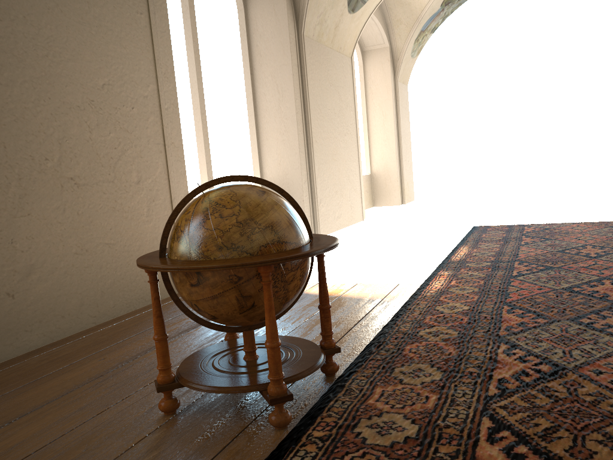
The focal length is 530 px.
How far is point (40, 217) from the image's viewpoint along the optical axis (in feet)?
16.6

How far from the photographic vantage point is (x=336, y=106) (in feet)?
40.9

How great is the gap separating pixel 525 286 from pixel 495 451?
3.44 metres

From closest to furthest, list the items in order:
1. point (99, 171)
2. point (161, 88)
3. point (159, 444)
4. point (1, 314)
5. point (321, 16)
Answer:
point (159, 444) → point (1, 314) → point (99, 171) → point (161, 88) → point (321, 16)

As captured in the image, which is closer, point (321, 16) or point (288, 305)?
point (288, 305)

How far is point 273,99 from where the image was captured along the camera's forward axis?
10.8 m

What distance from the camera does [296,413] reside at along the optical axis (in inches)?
125

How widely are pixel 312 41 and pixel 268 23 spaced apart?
1111mm

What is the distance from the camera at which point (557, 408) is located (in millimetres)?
2909

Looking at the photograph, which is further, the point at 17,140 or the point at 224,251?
the point at 17,140

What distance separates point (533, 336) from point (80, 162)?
181 inches

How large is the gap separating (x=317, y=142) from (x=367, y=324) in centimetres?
713

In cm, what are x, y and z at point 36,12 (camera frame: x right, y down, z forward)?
(-258, -217, 507)

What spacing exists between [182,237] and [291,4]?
8809 mm

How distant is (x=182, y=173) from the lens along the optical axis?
722cm

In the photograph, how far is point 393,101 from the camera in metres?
17.7

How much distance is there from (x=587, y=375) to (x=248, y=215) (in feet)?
7.58

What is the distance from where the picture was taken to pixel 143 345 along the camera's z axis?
15.7 feet

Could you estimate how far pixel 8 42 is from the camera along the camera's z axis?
4.79 metres

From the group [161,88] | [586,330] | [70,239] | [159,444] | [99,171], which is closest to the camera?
[159,444]

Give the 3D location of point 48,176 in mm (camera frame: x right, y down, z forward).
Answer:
(-2500, -623, 5149)

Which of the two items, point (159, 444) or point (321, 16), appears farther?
point (321, 16)

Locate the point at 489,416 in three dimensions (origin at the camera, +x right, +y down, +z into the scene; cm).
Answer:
(99, 95, 287)
